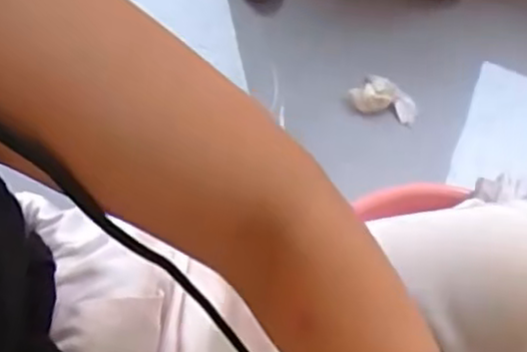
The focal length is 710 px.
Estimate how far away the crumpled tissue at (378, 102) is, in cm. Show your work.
Opposite edges: (347, 94), (417, 111)
Real span ≈ 10.0 cm
Span in pixels = √((417 − 347)² + (111 − 94)²) = 72 px
Distance = focal length × real span ÷ span in pixels = 710 × 10.0 ÷ 72 = 98.6 cm
